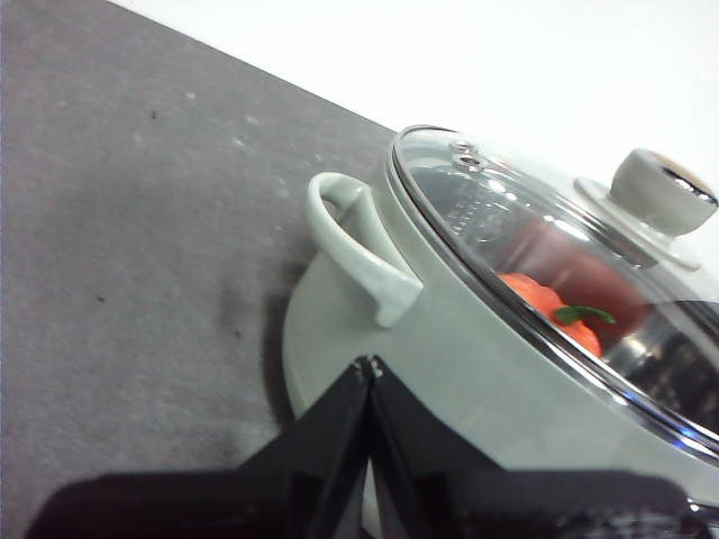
what depth is the spot at pixel (248, 446) at
Answer in centimeters.

about 24.8 cm

Work out how far the spot at pixel (197, 98) is from the camera's viewpoint. Answer in centimeters.

about 53.1 cm

Which lies at the greater depth: the spot at pixel (481, 322) or the spot at pixel (489, 135)?

the spot at pixel (489, 135)

The spot at pixel (343, 130): how much farther than the spot at pixel (36, 283)? Answer in centimeters.

about 42.9 cm

need distance the spot at pixel (248, 446) to the spot at pixel (489, 135)
Answer in centimeters.

about 74.2 cm

If you stretched a string from the spot at pixel (481, 322) straight to the spot at pixel (343, 130), how long would it be? Answer in centimeters.

about 54.4 cm

How far away from the viewer does the spot at pixel (343, 417) sit? Answer in centimeters.

about 9.6 cm

Estimate how far the spot at pixel (343, 417) lies from the spot at pixel (197, 98) in the physical scene. Answer in centimeters.

about 51.1 cm

